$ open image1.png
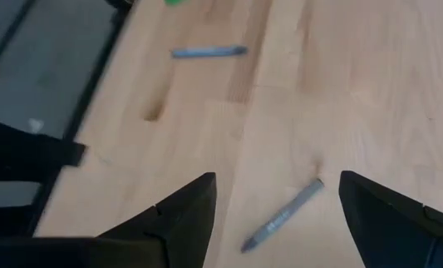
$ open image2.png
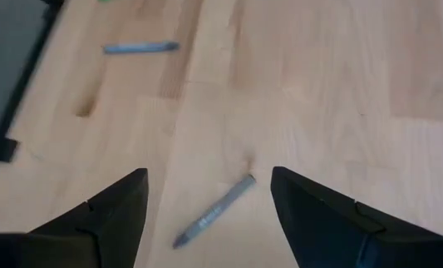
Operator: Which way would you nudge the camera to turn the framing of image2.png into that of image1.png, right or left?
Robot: left
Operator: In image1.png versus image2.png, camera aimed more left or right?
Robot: left
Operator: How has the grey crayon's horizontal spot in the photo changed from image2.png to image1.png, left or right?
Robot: right
